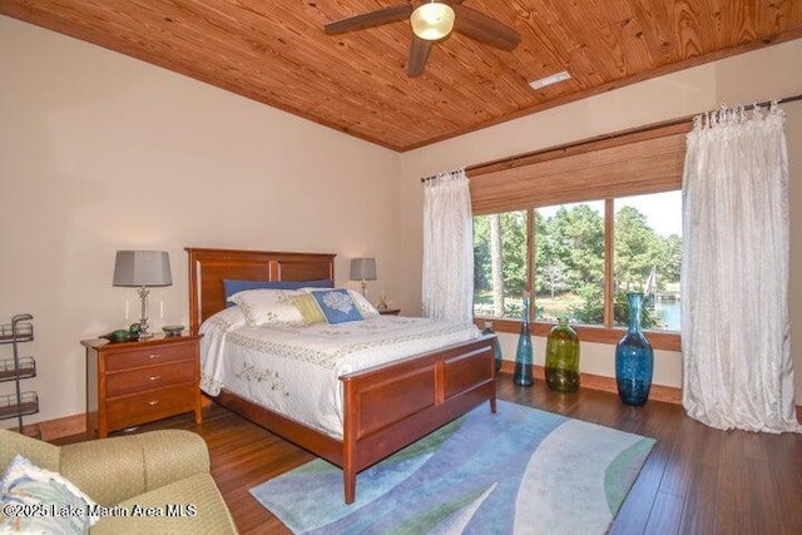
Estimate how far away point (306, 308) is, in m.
3.211
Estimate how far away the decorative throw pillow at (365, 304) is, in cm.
370.1
